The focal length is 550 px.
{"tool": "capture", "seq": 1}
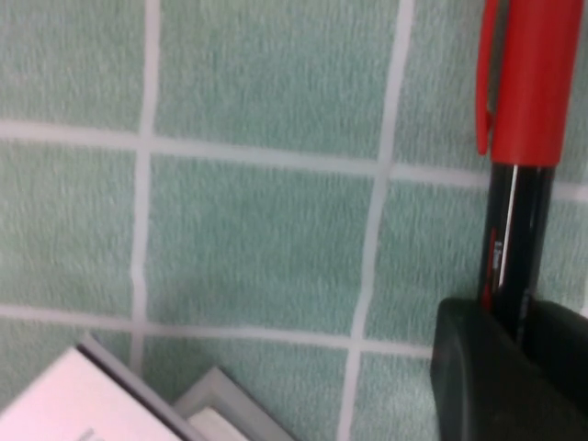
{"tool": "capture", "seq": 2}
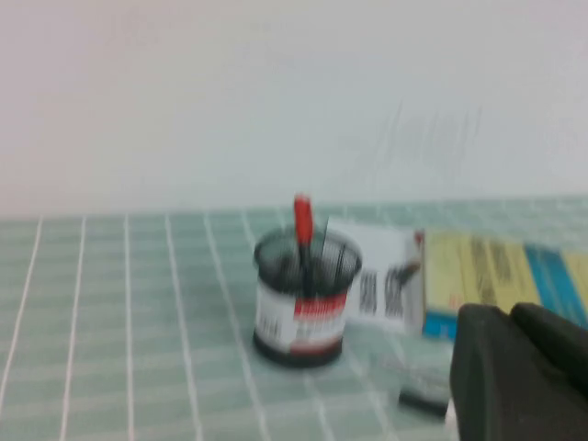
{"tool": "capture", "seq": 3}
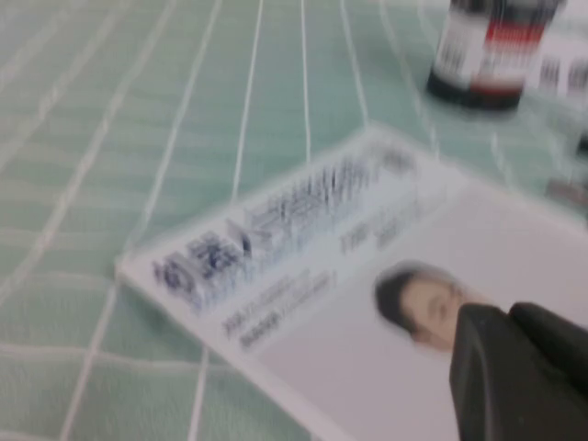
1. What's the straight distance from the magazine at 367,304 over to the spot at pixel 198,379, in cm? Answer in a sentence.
It's about 8.4cm.
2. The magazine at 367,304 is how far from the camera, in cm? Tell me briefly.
Maybe 25.3cm.
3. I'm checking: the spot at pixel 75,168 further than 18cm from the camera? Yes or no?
Yes.
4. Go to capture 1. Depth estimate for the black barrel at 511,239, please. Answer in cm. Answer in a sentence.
It's about 10.3cm away.
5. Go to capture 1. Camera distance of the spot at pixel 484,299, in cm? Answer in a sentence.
I'd say 10.8cm.
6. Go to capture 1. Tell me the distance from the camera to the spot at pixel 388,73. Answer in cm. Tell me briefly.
Looks like 10.5cm.
